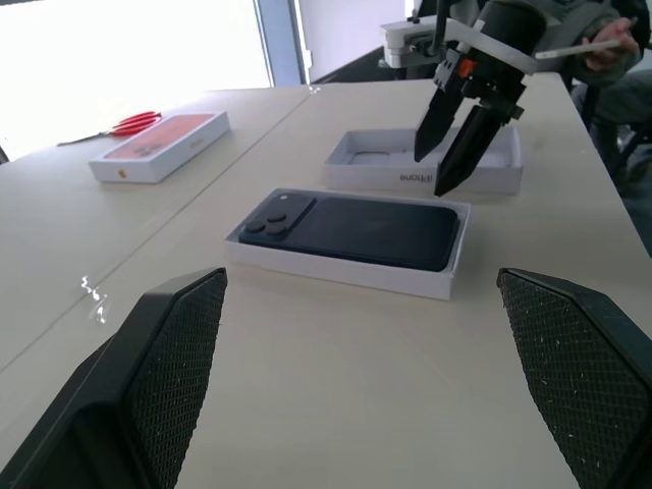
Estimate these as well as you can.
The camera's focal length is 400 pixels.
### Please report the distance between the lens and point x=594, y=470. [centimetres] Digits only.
7

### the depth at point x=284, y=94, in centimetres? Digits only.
71

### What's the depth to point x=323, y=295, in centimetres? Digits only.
27

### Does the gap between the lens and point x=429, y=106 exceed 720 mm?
No.

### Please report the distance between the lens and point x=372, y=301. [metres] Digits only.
0.26

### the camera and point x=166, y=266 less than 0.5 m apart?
Yes.

